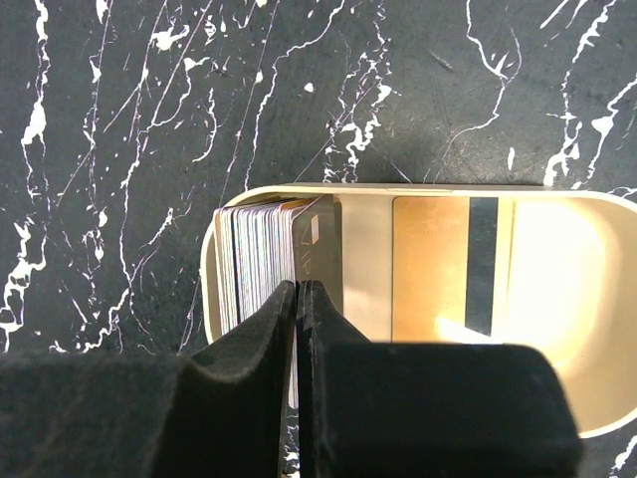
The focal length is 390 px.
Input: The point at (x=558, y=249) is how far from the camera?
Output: Roughly 18.1 cm.
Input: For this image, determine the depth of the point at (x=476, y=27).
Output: Roughly 17.4 cm.
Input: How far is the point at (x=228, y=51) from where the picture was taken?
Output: Roughly 19.9 cm.
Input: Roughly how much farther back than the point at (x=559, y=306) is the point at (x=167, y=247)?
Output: Roughly 4.4 cm.
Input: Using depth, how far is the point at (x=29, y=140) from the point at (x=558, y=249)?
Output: Roughly 30.0 cm.
